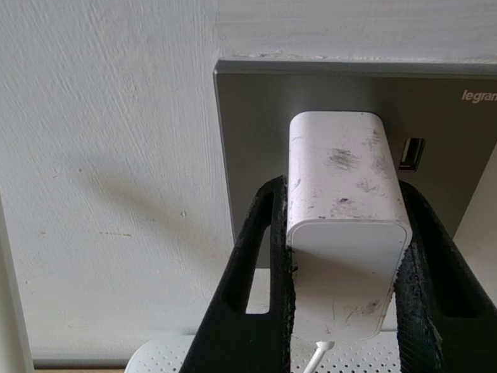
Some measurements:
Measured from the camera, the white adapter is 103 millimeters away.
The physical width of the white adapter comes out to 28 millimeters.
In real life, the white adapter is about 69 millimeters long.
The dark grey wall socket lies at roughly 130 millimeters from the camera.
